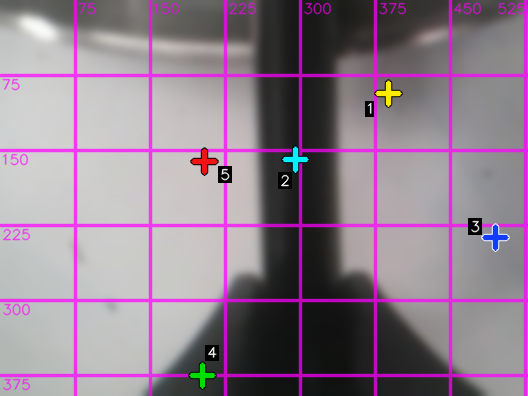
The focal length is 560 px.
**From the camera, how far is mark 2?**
Roughly 104 mm.

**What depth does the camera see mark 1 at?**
Close to 122 mm.

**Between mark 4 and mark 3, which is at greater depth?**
Mark 3, by depth.

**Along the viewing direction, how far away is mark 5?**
Estimated at 141 mm.

